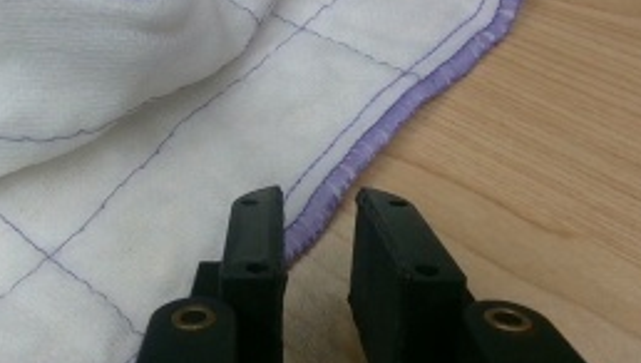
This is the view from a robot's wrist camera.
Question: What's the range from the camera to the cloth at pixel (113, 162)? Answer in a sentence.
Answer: Its depth is about 135 mm.

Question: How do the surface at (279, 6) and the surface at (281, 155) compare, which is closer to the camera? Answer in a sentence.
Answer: The nearer one is the surface at (281, 155).

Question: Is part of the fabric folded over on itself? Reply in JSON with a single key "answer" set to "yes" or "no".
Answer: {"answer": "yes"}

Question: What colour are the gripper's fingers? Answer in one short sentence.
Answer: The gripper's fingers are black.

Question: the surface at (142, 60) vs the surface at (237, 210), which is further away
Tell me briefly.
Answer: Looks like the surface at (142, 60).

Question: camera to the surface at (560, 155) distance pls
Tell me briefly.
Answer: 148 mm.

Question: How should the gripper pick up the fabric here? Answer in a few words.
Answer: Pinch it gently by the edge.

